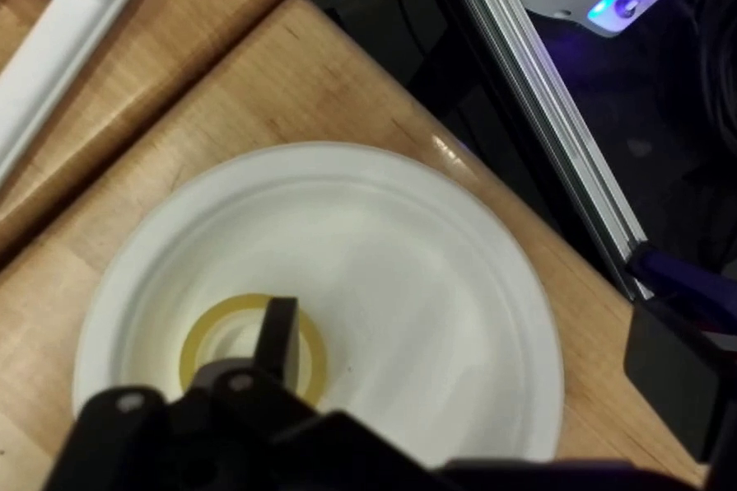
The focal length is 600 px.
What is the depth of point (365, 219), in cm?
20.5
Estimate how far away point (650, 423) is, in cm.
23.2
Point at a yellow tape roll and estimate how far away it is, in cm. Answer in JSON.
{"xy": [244, 302], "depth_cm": 20.0}
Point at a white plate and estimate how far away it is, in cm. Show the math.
Pixel: (321, 222)
Endpoints: (113, 261), (555, 331)
Apparent size = √((555 - 113)² + (331 - 261)²) = 448 px
Actual size ≈ 14.4 cm
Depth = focal length × actual size / apparent size = 600 × 14.4 / 448 = 19.3 cm
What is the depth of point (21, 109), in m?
0.197
